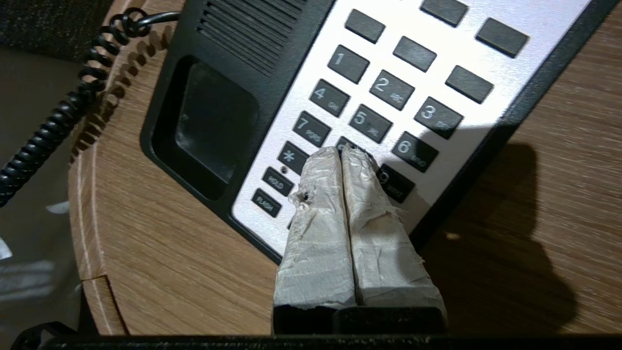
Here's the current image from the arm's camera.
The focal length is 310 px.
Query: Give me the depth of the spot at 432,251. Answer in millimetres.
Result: 146
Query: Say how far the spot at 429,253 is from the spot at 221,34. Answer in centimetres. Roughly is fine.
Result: 14
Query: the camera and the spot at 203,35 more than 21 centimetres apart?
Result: No.
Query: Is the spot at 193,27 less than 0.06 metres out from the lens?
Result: No.
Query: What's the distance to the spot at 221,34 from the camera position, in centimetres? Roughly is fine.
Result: 14
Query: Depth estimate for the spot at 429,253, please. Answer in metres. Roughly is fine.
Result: 0.15
